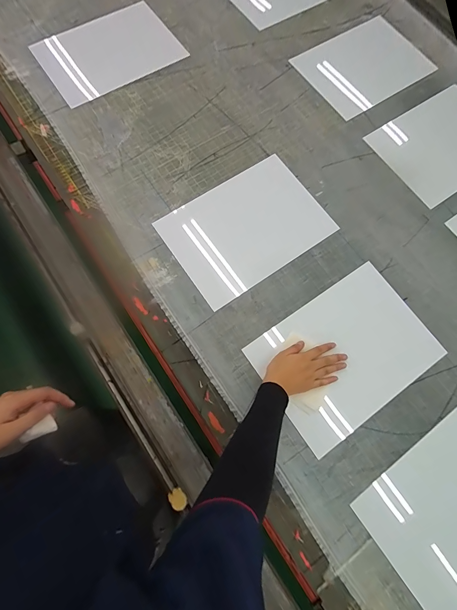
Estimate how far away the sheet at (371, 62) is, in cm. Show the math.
Edge pixels: (289, 60), (436, 69)
Physical size ≈ 39.5 cm
Size in pixels = √((436 - 289)² + (69 - 60)²) = 147 px
Focal length ≈ 310 px
Distance from the camera = focal length · physical size / size in pixels = 310 · 39.5 / 147 = 83.3 cm
